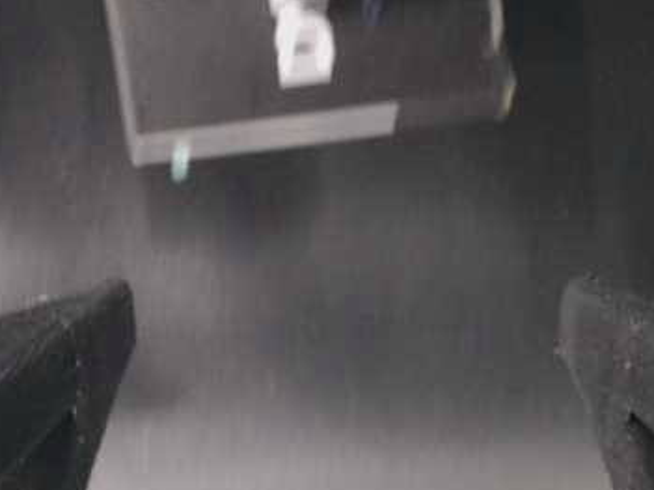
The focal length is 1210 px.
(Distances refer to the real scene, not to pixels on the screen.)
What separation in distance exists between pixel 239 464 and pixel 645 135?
9.0 cm

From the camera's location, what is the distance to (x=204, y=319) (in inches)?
8.11

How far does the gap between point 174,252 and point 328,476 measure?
4.7cm

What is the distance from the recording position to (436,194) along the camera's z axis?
203 mm

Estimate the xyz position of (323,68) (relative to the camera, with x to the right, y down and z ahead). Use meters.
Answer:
(0.000, -0.022, 0.150)

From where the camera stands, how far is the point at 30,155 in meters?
0.203

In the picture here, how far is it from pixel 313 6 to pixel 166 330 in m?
0.077

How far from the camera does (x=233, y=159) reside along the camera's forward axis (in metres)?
0.202

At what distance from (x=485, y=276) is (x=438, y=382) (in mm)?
20

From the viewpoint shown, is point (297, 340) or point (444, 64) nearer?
point (444, 64)

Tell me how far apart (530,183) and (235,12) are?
73 mm

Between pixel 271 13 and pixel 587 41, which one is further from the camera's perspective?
pixel 587 41

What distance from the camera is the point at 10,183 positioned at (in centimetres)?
20.3

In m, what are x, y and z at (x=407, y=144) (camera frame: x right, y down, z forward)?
(0.013, -0.017, 0.202)

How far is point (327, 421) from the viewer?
0.209 m

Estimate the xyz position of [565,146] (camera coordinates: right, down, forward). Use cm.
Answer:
(4.0, -1.7, 20.3)

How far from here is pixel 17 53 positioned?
0.203 meters

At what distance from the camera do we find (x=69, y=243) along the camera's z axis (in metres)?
0.204

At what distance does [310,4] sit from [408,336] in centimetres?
7.5

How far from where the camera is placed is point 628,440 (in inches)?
5.44

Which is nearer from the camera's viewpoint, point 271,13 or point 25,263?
point 271,13
